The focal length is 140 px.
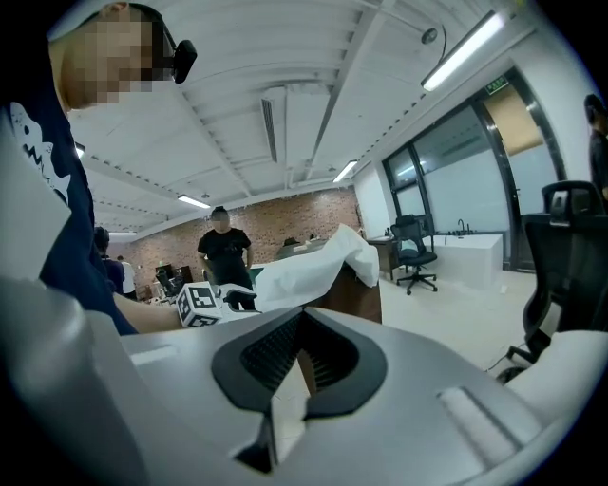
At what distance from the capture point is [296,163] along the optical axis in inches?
104.01

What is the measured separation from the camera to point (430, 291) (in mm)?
1555

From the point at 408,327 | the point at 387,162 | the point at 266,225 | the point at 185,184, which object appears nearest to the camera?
the point at 408,327

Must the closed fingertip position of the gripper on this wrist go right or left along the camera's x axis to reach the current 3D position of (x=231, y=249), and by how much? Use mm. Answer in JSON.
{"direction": "left", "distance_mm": 797}

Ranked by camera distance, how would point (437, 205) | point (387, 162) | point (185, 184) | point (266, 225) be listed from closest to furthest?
1. point (437, 205)
2. point (185, 184)
3. point (387, 162)
4. point (266, 225)

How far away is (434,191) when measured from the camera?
2.189 metres

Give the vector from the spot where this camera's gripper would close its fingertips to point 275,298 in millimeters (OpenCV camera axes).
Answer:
(-92, 150, 349)

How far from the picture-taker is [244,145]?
84.32 inches

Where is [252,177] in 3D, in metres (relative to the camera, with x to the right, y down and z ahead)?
(-1.303, -1.522, 3.313)

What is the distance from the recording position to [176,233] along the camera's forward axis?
3.915 metres

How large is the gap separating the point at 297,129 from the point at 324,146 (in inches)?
48.01

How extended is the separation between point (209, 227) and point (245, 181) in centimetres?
196.3

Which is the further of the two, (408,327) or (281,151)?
(281,151)

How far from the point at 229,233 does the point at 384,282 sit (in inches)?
101.68

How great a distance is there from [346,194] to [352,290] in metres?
4.585

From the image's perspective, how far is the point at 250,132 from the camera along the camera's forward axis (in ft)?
6.112

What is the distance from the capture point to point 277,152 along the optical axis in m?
2.140

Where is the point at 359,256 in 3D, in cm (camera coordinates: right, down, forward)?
(17.9, 6.1, 44.8)

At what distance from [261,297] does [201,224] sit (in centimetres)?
481.3

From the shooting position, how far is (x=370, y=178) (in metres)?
3.621

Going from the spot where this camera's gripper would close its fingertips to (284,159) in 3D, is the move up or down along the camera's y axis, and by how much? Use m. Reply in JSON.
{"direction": "up", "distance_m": 1.492}

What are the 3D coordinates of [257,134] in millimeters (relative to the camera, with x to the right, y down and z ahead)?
(-746, -1663, 1952)

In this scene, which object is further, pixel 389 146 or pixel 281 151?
pixel 389 146

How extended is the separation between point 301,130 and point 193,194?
3.292 m

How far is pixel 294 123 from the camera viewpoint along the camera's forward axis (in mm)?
1532

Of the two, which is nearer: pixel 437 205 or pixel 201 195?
pixel 437 205

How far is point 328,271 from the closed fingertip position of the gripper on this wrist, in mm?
343
